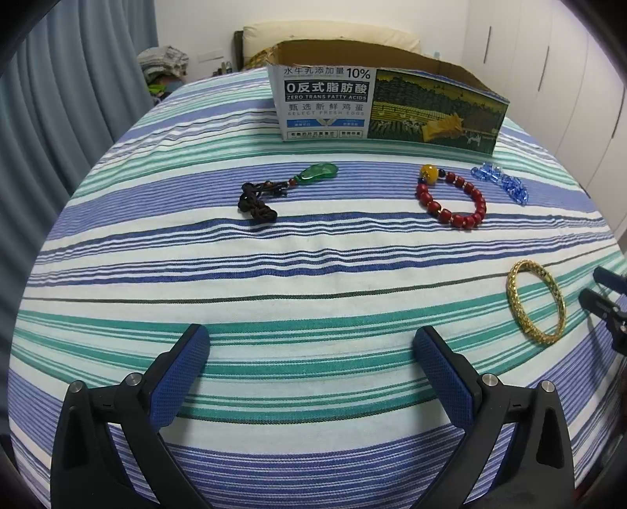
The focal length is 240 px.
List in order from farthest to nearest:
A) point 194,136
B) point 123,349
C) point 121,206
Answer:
point 194,136
point 121,206
point 123,349

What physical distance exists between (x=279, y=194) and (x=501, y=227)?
0.184 meters

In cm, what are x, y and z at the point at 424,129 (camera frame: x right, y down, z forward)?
(12.1, -14.0, 21.1)

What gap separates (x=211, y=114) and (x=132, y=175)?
15.2 centimetres

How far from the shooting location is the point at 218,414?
86 millimetres

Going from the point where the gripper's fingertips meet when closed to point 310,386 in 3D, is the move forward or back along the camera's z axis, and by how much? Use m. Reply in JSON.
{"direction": "back", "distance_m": 0.035}

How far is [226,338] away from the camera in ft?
0.354

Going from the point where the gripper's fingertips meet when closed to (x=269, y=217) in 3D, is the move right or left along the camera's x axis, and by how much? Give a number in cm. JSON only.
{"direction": "left", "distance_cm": 2.6}

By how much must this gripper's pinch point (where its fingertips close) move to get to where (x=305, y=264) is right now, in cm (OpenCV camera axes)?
(-0.3, -3.2, 0.3)

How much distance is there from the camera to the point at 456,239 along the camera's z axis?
0.146m

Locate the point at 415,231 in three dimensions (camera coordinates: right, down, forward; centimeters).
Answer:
(6.9, -1.9, 14.9)

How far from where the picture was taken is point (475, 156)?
224mm

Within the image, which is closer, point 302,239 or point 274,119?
point 302,239

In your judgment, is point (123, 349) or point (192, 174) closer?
point (123, 349)

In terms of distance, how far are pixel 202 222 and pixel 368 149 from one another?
0.165 m

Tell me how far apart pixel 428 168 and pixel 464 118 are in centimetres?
10.8

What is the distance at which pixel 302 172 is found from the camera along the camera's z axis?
17.6cm

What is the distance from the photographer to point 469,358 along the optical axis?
0.099 meters

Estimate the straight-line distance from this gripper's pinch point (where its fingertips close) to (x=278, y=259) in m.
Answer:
0.040

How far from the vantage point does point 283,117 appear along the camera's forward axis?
198mm

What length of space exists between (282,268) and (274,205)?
0.052 m

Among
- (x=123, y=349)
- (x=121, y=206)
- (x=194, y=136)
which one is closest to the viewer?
(x=123, y=349)

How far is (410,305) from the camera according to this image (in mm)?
118

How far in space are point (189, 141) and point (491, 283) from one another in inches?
12.52

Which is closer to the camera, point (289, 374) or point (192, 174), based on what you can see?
point (289, 374)

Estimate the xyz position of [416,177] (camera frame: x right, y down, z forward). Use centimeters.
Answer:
(9.1, -7.1, 18.7)

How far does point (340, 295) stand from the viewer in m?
0.123
